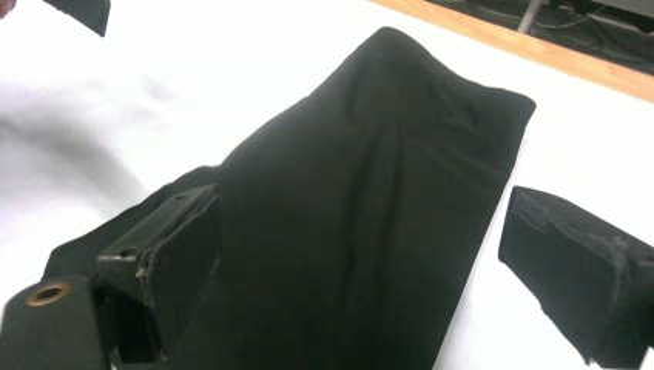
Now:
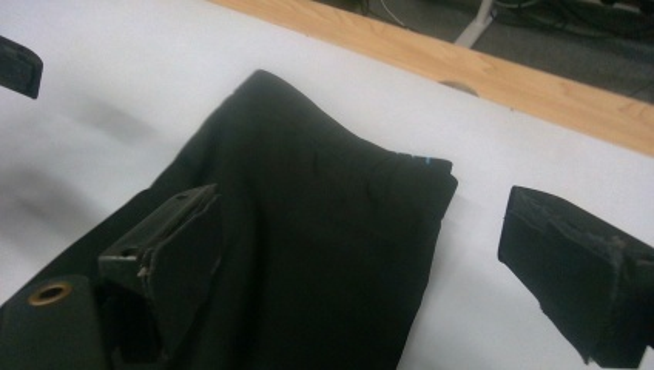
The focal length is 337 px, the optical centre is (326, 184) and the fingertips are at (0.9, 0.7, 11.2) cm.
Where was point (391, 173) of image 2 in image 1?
[487, 99]
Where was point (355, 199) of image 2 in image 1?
[461, 113]
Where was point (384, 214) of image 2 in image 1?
[483, 123]
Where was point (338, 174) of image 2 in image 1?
[448, 97]
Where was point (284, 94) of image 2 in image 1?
[405, 42]
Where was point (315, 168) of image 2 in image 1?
[431, 92]
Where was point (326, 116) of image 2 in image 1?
[437, 59]
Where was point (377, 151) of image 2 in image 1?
[476, 85]
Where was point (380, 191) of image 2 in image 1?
[479, 110]
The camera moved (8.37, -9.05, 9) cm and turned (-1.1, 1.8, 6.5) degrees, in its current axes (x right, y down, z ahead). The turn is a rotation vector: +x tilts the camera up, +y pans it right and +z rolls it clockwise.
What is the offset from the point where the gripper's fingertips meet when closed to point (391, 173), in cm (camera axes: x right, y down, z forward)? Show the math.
In image 1: (487, 99)
Lens distortion: small
Without the rotation = (487, 99) rotated by (1.1, -1.8, -6.5) degrees = (464, 76)
Parallax in y = 76 - 173 = -97 px
Pixels from centre = 76 - 184 = -108 px
Depth = (focal length * move down - pixels from centre * move ahead) / parallax = (337 * (-9.05) - (-108) * 9) / (-97) = (-3049.85 - (-972)) / (-97) = -2077.85 / (-97) = 21.4 cm
Right of the camera = (x - centre x) * depth / focal length = (391 - 326) * 21.4 / 337 = 4.1 cm
Down from the camera = (y - centre y) * depth / focal length = (173 - 184) * 21.4 / 337 = -0.7 cm
From the fingertips = (right, down, depth) - fingertips = (4.1, -0.7, 21.4) - (0.9, 0.7, 11.2) = (3.2, -1.4, 10.2) cm
Would closing now pinch that exact spot? no
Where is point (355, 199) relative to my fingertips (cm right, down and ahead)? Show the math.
In image 1: (461, 113)
Lens distortion: small
Without the rotation = (461, 113) rotated by (1.1, -1.8, -6.5) degrees = (440, 93)
Parallax in y = 93 - 199 = -106 px
Pixels from centre = 93 - 184 = -91 px
Depth = (focal length * move down - pixels from centre * move ahead) / parallax = (337 * (-9.05) - (-91) * 9) / (-106) = (-3049.85 - (-819)) / (-106) = -2230.85 / (-106) = 21.0 cm
Right of the camera = (x - centre x) * depth / focal length = (355 - 326) * 21.0 / 337 = 1.8 cm
Down from the camera = (y - centre y) * depth / focal length = (199 - 184) * 21.0 / 337 = 0.9 cm
From the fingertips = (right, down, depth) - fingertips = (1.8, 0.9, 21.0) - (0.9, 0.7, 11.2) = (0.9, 0.2, 9.8) cm
Would closing now pinch that exact spot? no
